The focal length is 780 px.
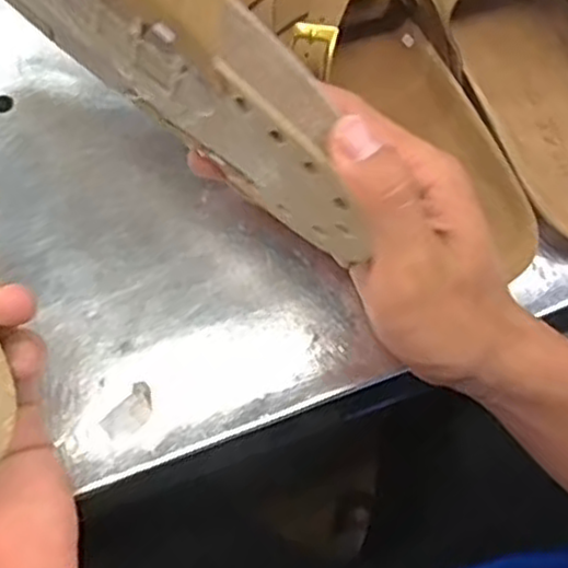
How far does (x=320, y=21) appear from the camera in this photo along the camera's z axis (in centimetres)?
36.4

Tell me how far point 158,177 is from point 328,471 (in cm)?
71.7

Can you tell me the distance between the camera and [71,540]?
1.037 feet

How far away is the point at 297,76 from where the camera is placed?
0.30 metres

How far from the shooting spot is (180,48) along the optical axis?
0.994ft

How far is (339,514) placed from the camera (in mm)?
1053

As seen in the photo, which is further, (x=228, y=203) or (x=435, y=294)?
(x=228, y=203)

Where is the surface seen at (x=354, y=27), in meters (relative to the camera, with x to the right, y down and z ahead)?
(0.039, -0.146, 0.433)

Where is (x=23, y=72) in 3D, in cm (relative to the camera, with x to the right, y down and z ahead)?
(-13.0, -10.8, 40.9)

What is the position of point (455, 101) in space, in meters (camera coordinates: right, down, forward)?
(0.090, -0.096, 0.399)

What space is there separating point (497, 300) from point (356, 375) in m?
0.09

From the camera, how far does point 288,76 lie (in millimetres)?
299

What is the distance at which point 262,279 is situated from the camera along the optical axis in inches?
15.32

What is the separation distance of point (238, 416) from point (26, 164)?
0.16m

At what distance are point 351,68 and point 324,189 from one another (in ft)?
0.48

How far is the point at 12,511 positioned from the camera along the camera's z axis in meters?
0.30

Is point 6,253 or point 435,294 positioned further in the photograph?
point 6,253

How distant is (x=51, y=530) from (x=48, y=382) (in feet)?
0.25

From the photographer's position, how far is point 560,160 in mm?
409

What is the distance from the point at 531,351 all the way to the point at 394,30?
200 millimetres

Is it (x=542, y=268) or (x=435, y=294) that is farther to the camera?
(x=542, y=268)
